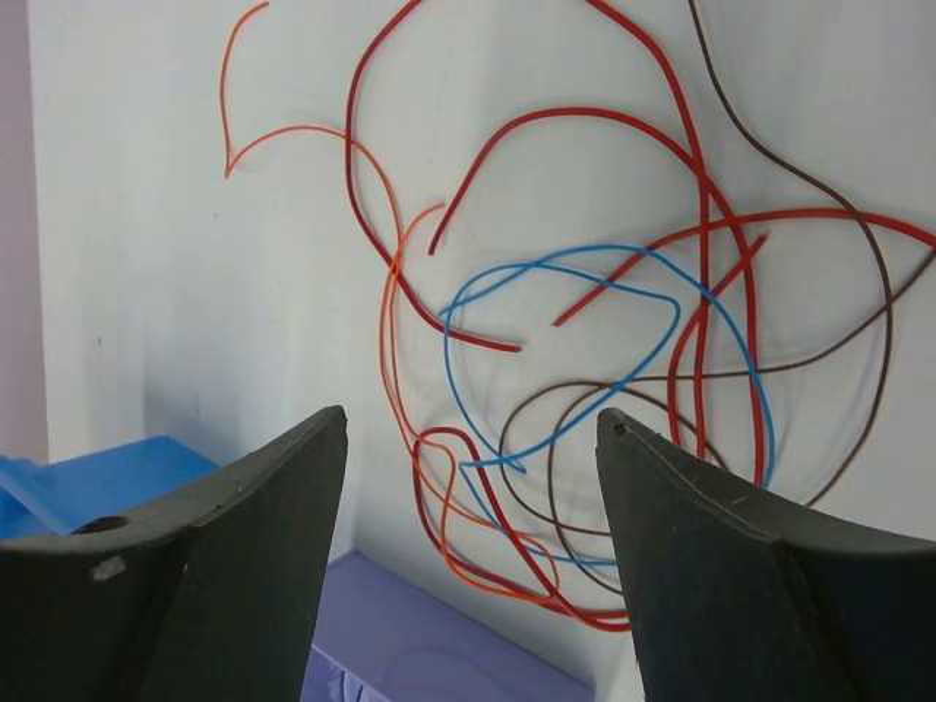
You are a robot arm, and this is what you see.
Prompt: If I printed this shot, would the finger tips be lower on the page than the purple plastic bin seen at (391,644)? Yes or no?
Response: no

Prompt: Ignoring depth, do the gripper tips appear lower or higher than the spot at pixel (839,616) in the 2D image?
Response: higher

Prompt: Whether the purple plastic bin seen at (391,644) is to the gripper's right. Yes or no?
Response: no

